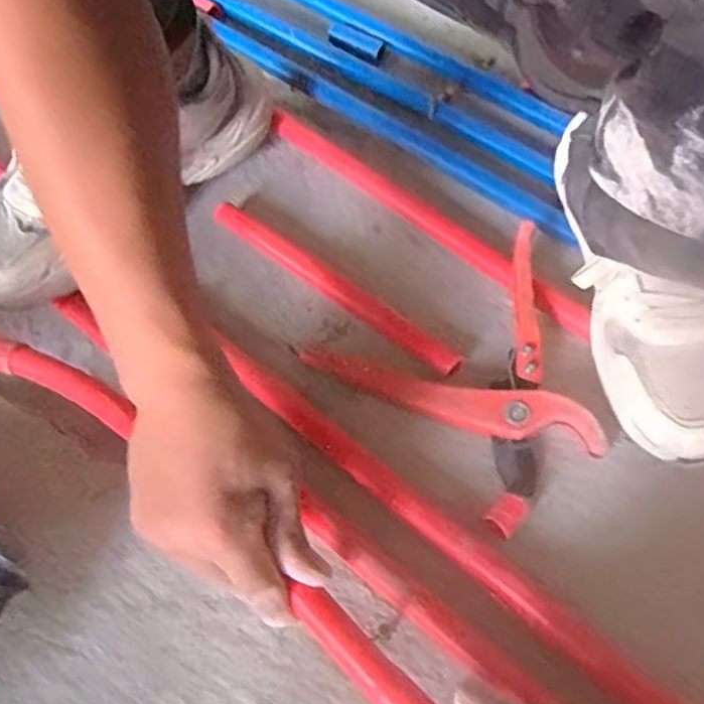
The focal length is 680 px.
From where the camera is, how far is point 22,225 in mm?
495

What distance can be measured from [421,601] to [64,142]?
306 millimetres

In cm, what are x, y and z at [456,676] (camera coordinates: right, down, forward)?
(6.1, 18.8, 39.0)

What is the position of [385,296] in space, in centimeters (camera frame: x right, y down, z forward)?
(2.7, -4.4, 55.4)

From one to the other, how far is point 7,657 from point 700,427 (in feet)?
1.463

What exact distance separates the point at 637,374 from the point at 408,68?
15.27 inches

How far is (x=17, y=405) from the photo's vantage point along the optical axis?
0.514m

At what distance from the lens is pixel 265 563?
34.9 centimetres

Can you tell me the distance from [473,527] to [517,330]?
144mm

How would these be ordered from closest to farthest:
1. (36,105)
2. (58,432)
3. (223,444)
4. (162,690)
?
1. (36,105)
2. (223,444)
3. (162,690)
4. (58,432)

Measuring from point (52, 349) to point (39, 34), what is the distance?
297 mm

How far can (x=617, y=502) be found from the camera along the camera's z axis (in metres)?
0.449

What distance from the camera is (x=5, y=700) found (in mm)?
394

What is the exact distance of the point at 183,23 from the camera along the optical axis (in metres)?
0.472

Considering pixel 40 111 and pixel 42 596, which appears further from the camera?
pixel 42 596

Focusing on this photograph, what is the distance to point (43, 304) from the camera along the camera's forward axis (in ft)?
1.728

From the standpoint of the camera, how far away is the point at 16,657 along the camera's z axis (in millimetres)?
407

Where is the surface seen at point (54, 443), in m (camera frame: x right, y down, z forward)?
(-0.217, 0.067, 0.491)

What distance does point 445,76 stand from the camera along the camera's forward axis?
654 millimetres

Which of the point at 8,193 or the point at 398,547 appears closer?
the point at 398,547

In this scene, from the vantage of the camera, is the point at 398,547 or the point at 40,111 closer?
the point at 40,111

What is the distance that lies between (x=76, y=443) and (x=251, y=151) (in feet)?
0.963

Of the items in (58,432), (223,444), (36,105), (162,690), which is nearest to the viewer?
(36,105)
